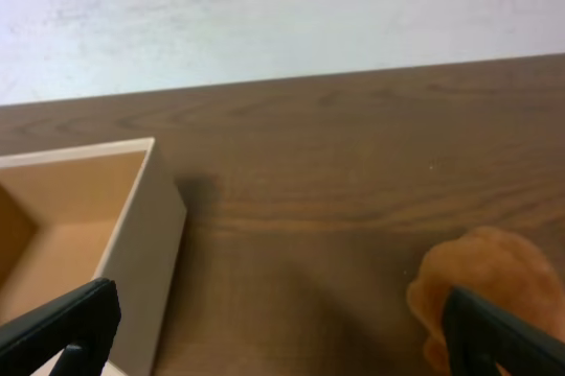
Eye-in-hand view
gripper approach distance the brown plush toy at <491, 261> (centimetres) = 9.6
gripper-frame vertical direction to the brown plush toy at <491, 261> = down
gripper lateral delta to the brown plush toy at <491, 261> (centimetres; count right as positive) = 13.0
